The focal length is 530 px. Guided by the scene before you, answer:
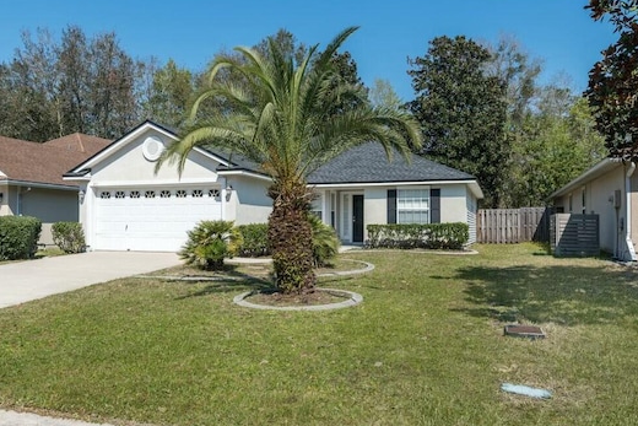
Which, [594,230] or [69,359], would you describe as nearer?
[69,359]

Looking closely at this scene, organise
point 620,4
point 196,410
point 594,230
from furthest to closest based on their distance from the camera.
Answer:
point 594,230, point 620,4, point 196,410

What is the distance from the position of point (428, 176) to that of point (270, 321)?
47.1 ft

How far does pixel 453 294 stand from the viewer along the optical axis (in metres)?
10.1

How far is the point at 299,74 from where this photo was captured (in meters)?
9.27

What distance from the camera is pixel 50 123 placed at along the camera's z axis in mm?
38280

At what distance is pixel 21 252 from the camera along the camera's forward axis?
16363 mm

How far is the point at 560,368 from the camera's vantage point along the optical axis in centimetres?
565

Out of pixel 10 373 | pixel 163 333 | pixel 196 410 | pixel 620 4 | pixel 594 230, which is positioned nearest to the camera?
pixel 196 410

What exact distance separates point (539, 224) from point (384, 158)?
869 centimetres

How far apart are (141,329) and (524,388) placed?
4850 mm

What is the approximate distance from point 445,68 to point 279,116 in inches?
976

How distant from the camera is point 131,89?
40293 millimetres

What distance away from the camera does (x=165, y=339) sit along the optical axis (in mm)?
6698

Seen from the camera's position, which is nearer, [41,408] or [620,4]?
[41,408]

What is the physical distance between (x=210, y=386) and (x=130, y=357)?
4.52 feet

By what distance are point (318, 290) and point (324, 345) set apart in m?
3.74

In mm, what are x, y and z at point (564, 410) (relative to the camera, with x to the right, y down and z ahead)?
(2072, 1668, 4608)

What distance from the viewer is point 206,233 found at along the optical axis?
47.2ft

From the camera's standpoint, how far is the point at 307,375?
17.8 ft

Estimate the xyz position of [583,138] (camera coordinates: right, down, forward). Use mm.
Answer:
(18739, -5314, 38982)

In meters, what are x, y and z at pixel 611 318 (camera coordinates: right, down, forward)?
(4.28, 1.55, 8.05)

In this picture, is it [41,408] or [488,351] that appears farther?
[488,351]
